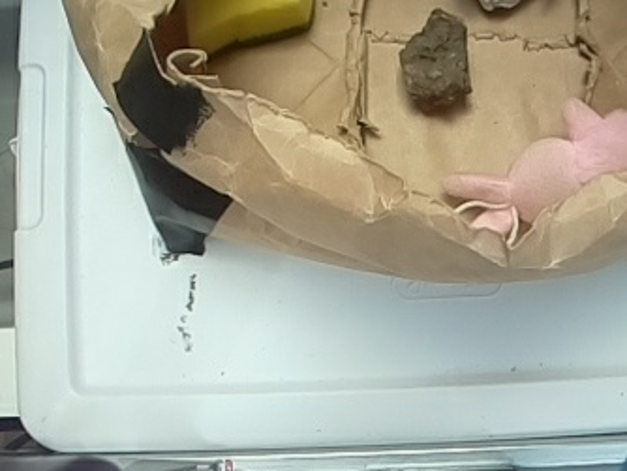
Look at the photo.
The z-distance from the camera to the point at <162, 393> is 282 millimetres.
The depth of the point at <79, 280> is 294 millimetres.
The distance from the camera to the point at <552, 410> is 261 millimetres.
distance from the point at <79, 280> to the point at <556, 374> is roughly 222 millimetres
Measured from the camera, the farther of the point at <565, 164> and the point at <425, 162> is the point at <425, 162>.
